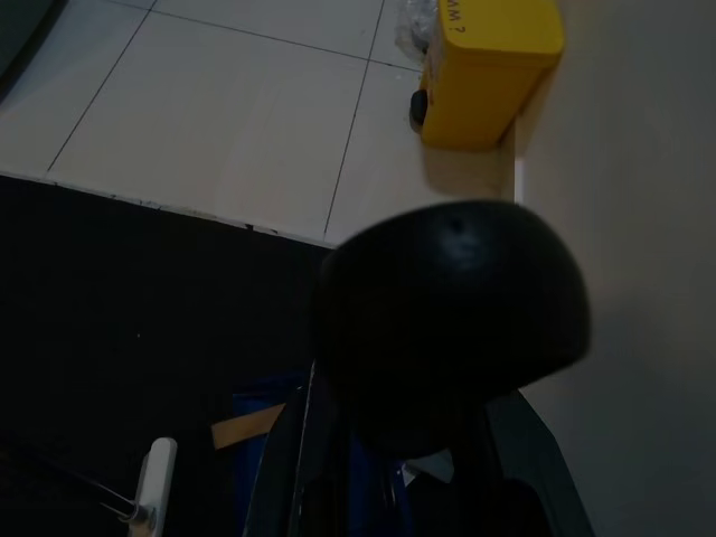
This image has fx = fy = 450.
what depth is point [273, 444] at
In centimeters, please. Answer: 7 cm
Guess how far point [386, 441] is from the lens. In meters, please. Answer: 0.08 m
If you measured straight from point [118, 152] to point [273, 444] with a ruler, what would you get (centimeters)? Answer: 95 cm
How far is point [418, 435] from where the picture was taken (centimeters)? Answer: 8 cm
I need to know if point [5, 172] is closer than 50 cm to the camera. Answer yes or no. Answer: No
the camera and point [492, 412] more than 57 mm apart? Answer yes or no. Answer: Yes
